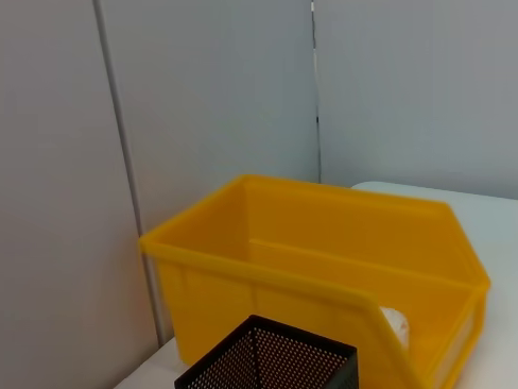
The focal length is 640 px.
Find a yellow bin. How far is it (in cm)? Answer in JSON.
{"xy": [310, 256], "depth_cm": 54.6}
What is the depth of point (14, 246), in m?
0.413
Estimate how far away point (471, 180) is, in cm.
79.6
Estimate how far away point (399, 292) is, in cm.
51.2
